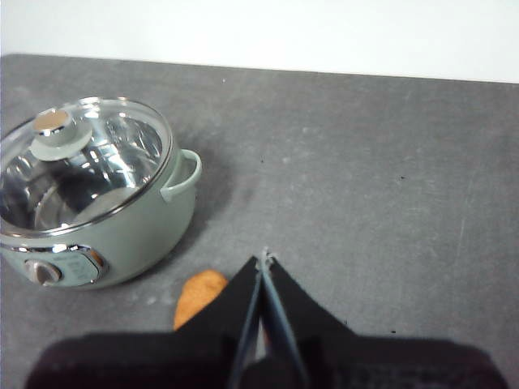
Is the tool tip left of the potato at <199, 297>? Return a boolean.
false
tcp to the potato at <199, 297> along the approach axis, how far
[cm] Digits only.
21.8
